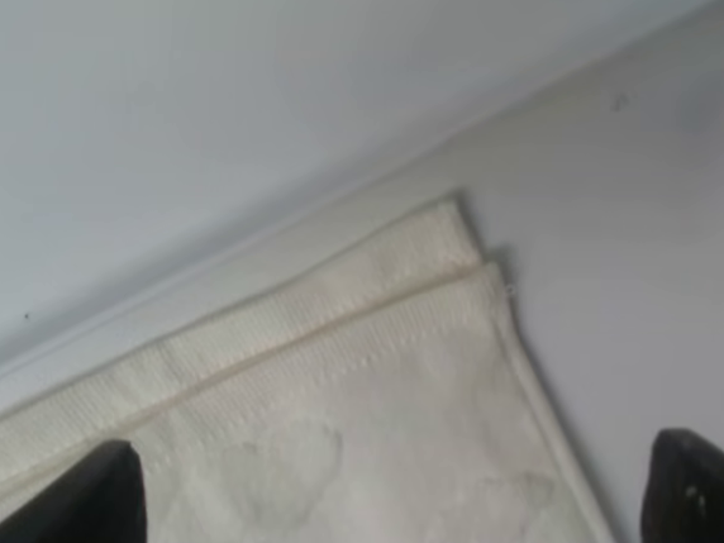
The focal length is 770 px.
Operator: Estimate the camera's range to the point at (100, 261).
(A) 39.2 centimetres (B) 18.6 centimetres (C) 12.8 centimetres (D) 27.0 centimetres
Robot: (B) 18.6 centimetres
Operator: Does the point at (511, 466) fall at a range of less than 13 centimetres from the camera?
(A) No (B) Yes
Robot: (A) No
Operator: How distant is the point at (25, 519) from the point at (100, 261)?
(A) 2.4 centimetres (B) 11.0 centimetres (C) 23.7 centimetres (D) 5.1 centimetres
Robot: (B) 11.0 centimetres
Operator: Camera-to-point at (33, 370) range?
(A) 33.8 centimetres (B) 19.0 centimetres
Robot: (B) 19.0 centimetres
